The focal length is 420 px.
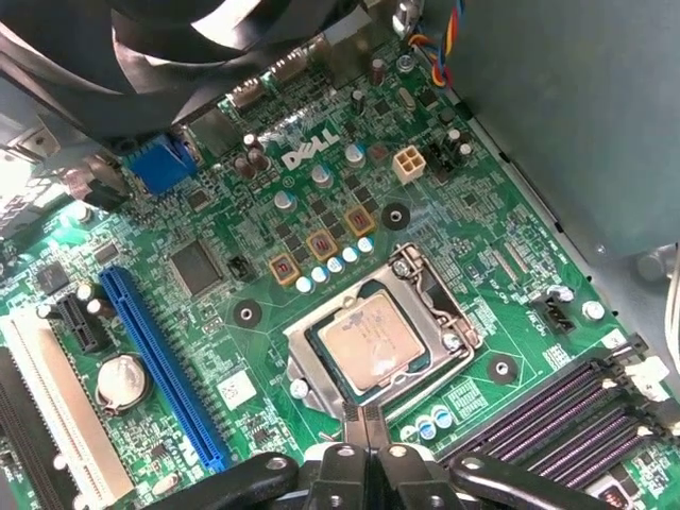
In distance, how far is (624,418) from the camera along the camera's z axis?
15.7 cm

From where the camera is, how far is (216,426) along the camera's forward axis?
0.170 meters

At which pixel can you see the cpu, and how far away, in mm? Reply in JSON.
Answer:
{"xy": [372, 345], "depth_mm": 165}

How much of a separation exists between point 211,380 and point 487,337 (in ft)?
0.375

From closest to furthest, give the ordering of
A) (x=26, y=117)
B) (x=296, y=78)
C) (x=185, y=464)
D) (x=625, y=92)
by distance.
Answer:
(x=625, y=92), (x=26, y=117), (x=185, y=464), (x=296, y=78)

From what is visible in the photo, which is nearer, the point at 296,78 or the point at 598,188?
the point at 598,188

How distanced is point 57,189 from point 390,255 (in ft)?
0.486

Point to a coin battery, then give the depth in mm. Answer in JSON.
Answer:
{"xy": [119, 378], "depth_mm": 169}

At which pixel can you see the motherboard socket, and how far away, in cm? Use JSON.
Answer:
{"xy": [426, 278], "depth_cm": 17.3}

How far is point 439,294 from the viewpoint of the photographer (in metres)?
0.171

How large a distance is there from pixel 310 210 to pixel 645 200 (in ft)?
0.394

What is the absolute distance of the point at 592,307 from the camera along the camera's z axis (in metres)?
0.166

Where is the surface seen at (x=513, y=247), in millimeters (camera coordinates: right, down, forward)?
(72, -6, 174)

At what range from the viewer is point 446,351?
16.6cm

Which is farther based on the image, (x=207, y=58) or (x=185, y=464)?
(x=185, y=464)

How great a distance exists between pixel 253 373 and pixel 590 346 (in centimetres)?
13.6

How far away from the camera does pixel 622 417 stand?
0.157 metres

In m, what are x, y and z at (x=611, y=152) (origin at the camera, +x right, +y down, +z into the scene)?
(0.086, -0.034, 0.132)

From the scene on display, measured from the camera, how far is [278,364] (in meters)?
0.173

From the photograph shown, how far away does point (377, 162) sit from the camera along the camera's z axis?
17.9 cm
